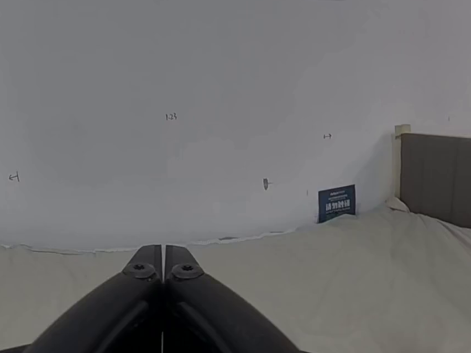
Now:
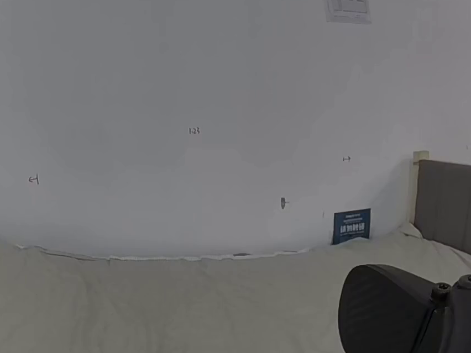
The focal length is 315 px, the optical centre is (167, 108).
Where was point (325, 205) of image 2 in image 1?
[309, 183]
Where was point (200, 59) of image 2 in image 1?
[173, 45]
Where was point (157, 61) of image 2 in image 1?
[130, 49]
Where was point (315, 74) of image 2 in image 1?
[291, 53]
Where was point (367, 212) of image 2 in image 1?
[352, 188]
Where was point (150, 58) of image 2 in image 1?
[122, 47]
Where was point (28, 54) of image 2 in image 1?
[0, 51]
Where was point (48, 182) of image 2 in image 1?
[29, 178]
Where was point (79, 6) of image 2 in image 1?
out of view
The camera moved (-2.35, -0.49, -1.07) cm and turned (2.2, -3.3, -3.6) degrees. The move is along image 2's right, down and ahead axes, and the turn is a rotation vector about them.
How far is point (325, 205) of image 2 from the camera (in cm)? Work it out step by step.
Match in image 1: (309, 183)
Lens distortion: too large to triangulate
Depth ≈ 110.7 cm
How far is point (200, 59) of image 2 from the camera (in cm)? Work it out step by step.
Match in image 1: (173, 45)
Lens distortion: small
With the camera's turn undone = (173, 45) rotated by (-2.2, 3.3, 3.6) degrees = (195, 58)
Shift in x = 195 − 200 = -5 px, too small to triangulate
Depth ≈ 117.2 cm
